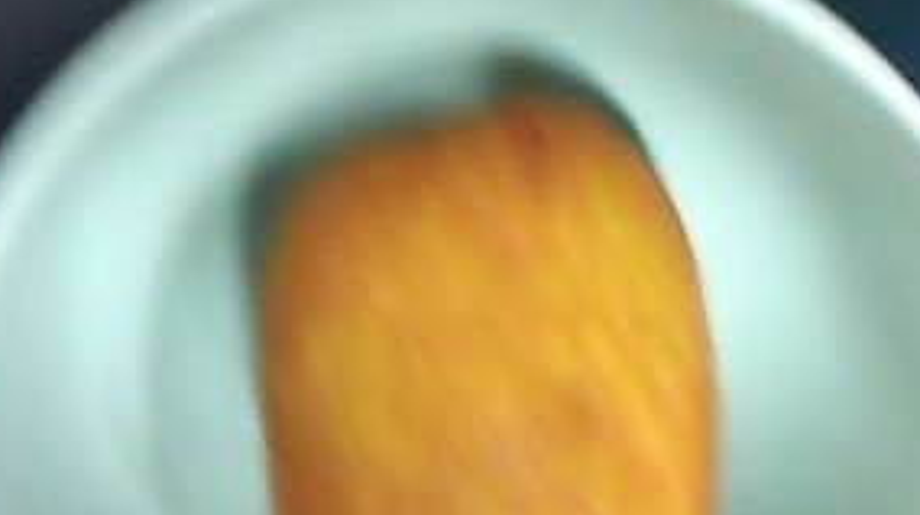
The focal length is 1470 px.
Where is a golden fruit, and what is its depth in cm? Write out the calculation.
Position in the image: (481, 400)
Opposite edges: (262, 425), (714, 383)
Apparent span = sqrt((714 - 262)^2 + (425 - 383)^2) = 454 px
Actual span ≈ 5.5 cm
Distance = focal length * actual span / apparent span = 1470 * 5.5 / 454 = 17.8 cm
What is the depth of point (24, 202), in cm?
16.4
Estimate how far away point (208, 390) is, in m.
0.20
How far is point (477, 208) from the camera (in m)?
0.17
